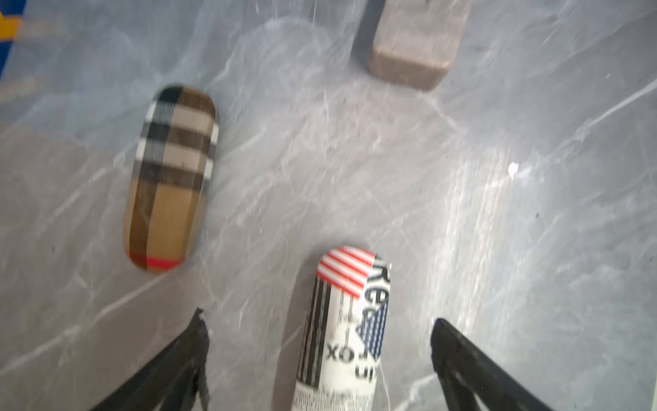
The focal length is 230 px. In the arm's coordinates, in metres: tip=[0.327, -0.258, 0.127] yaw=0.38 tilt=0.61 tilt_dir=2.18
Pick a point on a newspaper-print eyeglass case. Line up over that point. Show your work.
Newspaper-print eyeglass case: at (340, 331)
Spot straight below the gripper: (338, 287)
Error right in the image ≈ 0.002 m
Error up in the image ≈ -0.028 m
Image right, in the arm's axes = (cos(yaw), sin(yaw)) = (cos(0.38), sin(0.38)) = (0.929, 0.371)
Image up, in the arm's axes = (-sin(yaw), cos(yaw)) = (-0.371, 0.929)
Move = error right × image right + error up × image up = 0.002 × (0.929, 0.371) + (-0.028) × (-0.371, 0.929) = (0.012, -0.025) m
Goal = tip + move = (0.327, -0.258) + (0.012, -0.025) = (0.339, -0.283) m
Length of the move = √(0.012² + (-0.025)²) = 0.028 m
Lined up to begin with (within 0.02 m)? 0.028 ≥ 0.02, so no
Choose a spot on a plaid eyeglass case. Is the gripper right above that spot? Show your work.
Plaid eyeglass case: at (170, 177)
Spot straight below the gripper: (338, 287)
Error right in the image ≈ -0.142 m
Error up in the image ≈ 0.083 m
Image right, in the arm's axes = (cos(yaw), sin(yaw)) = (cos(0.38), sin(0.38)) = (0.929, 0.371)
Image up, in the arm's axes = (-sin(yaw), cos(yaw)) = (-0.371, 0.929)
Move = error right × image right + error up × image up = -0.142 × (0.929, 0.371) + 0.083 × (-0.371, 0.929) = (-0.163, 0.024) m
Goal = tip + move = (0.327, -0.258) + (-0.163, 0.024) = (0.164, -0.234) m
Length of the move = √((-0.163)² + 0.024²) = 0.165 m
Lined up (within 0.02 m)? 0.165 ≥ 0.02, so no
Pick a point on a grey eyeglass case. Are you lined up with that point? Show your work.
Grey eyeglass case: at (416, 42)
Spot straight below the gripper: (338, 287)
Error right in the image ≈ 0.065 m
Error up in the image ≈ 0.179 m
Image right, in the arm's axes = (cos(yaw), sin(yaw)) = (cos(0.38), sin(0.38)) = (0.929, 0.371)
Image up, in the arm's axes = (-sin(yaw), cos(yaw)) = (-0.371, 0.929)
Move = error right × image right + error up × image up = 0.065 × (0.929, 0.371) + 0.179 × (-0.371, 0.929) = (-0.006, 0.190) m
Goal = tip + move = (0.327, -0.258) + (-0.006, 0.190) = (0.321, -0.068) m
Length of the move = √((-0.006)² + 0.190²) = 0.190 m
Lined up (within 0.02 m)? 0.190 ≥ 0.02, so no
